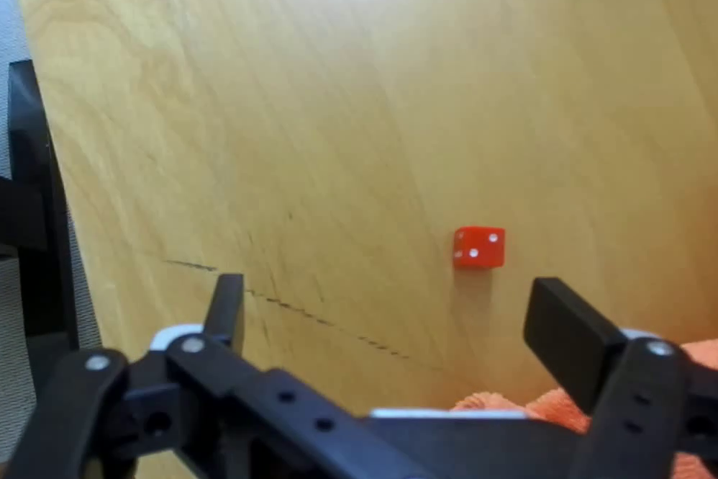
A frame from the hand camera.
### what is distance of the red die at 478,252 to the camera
19.9 centimeters.

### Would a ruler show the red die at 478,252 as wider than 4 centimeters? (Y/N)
N

